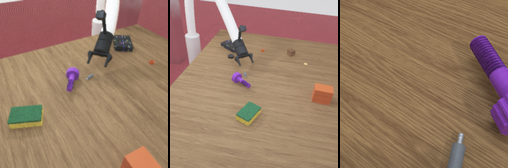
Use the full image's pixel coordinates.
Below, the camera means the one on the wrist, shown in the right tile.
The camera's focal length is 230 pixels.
Can you estimate how far the plug at (x=457, y=153) is from the point at (x=460, y=136) (m)? Answer in JSON. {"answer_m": 0.016}
Check which of the point at (x=341, y=92) and the plug at (x=457, y=153) is farther from the camera. Answer in JSON. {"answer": "point at (x=341, y=92)"}
Tell me how far into the scene the point at (x=460, y=136) sits, measured from the camera. Report lengths in m. Answer in JSON. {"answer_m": 0.201}
Find the distance between the point at (x=426, y=35) and the point at (x=439, y=4). Report lengths in m. Answer in JSON. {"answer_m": 0.059}
Is the point at (x=426, y=35) less than 0.7 metres away from where the picture was taken? Answer in JSON. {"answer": true}
Judge whether the point at (x=374, y=145) lies more than 0.17 metres away from the camera. Answer in JSON. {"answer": true}
